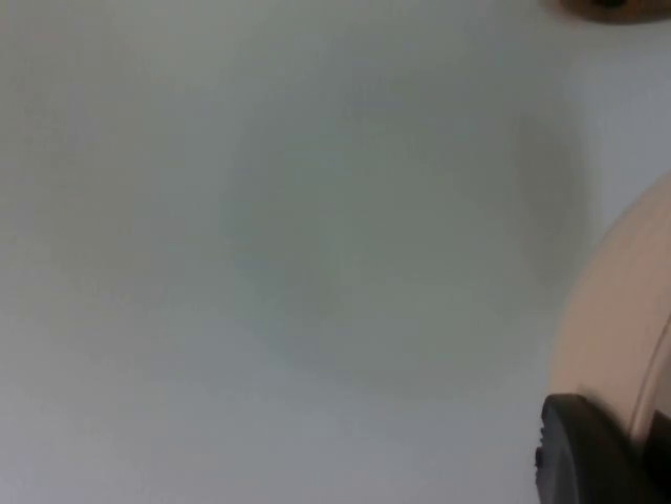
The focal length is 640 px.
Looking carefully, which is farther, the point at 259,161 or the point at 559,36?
the point at 559,36

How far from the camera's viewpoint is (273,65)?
0.242 meters

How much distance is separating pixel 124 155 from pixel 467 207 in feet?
0.442

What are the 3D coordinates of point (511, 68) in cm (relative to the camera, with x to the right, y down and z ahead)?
(7.0, -7.9, 26.3)

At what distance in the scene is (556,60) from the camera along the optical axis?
0.267 meters

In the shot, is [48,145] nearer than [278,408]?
Yes

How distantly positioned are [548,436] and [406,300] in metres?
0.150

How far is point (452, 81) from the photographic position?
0.258 metres

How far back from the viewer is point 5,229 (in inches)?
8.95

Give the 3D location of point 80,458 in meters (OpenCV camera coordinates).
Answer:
(-0.096, 0.072, 0.240)

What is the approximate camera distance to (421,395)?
268 millimetres

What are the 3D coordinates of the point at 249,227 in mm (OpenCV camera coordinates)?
(-35, -14, 246)

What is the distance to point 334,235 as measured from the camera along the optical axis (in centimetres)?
25.4

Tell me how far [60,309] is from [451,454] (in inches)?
6.53

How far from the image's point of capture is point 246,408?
252 mm

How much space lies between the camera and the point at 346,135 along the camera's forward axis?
0.823 ft

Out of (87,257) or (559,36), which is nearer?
(87,257)

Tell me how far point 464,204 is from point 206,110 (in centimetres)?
10.9

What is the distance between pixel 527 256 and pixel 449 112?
69 mm

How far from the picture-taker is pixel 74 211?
0.761ft
